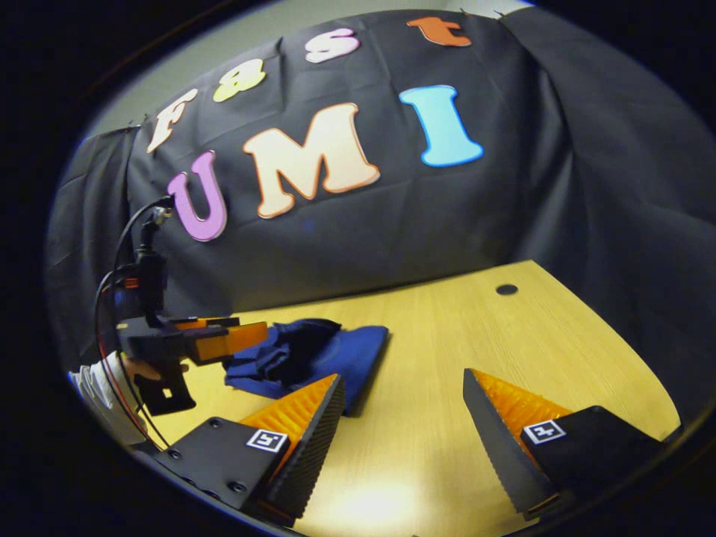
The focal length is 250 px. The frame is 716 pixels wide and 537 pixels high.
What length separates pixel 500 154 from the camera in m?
0.48

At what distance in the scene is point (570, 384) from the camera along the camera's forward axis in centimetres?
19.3

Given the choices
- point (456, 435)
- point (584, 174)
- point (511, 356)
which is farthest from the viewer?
point (584, 174)

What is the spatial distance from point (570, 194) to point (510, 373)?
62.8 cm

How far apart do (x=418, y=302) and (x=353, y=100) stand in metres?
0.67

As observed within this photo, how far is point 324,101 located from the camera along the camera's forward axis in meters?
0.53

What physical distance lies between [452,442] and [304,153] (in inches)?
30.62

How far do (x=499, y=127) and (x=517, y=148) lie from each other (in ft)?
0.28

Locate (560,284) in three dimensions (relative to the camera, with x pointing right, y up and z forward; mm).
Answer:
(469, -41, 408)

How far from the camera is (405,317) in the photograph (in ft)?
1.77

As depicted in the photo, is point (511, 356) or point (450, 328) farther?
point (450, 328)

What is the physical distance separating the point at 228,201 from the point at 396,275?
1.994 ft

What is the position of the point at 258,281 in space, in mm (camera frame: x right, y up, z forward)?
(-353, -48, 789)

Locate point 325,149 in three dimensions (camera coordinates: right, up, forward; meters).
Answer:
(-0.103, 0.373, 0.583)

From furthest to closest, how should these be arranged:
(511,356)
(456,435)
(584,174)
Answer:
(584,174) → (511,356) → (456,435)

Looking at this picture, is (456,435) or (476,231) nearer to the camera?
(456,435)

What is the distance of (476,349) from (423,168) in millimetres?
499

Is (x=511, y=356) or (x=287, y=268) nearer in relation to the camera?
(x=511, y=356)

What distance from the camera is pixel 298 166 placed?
60.8 cm

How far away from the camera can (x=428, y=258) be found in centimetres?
64.3

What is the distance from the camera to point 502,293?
482 millimetres

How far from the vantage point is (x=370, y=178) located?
0.59m

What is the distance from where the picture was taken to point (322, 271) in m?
0.72
